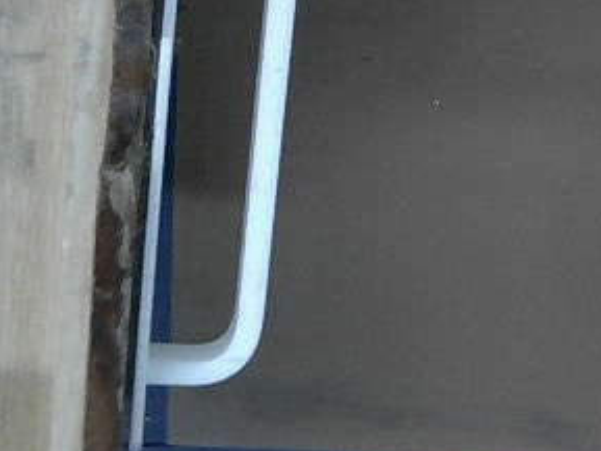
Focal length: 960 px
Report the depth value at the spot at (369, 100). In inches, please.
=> 15.6 inches
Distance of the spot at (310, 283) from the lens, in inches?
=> 16.3 inches
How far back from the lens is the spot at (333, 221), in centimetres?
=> 40.9 centimetres
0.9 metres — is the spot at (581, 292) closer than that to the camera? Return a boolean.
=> true
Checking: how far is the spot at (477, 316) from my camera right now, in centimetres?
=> 41.8 centimetres
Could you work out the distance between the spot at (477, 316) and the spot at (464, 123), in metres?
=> 0.084 metres
